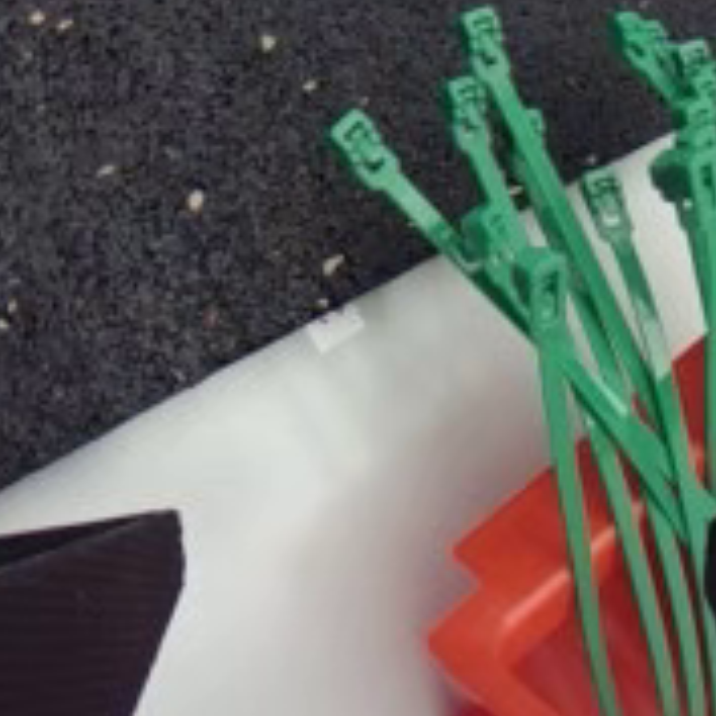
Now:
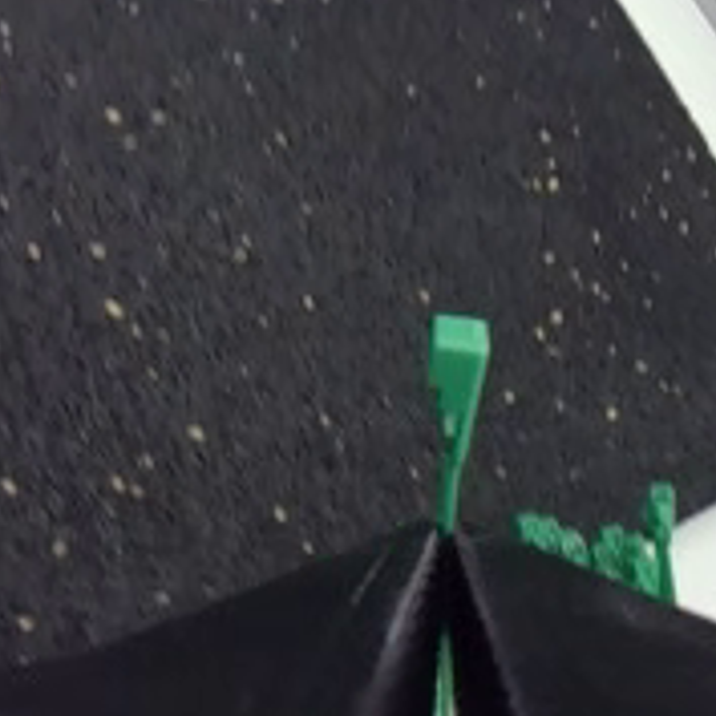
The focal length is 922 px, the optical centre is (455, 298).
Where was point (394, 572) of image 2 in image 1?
on the gripper
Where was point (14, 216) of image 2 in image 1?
out of view
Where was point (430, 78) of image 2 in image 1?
out of view
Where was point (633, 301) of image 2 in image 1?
out of view
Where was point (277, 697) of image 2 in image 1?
on the gripper
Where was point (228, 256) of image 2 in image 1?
out of view
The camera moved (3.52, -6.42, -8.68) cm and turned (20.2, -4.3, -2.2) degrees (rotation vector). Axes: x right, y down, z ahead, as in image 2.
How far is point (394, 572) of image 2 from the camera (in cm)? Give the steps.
Same point in image 1: it moves with the camera, so can't triangulate
Depth ≈ 8.4 cm
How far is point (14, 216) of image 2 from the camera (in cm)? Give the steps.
Same point in image 1: out of view, so can't triangulate
Depth ≈ 33.9 cm
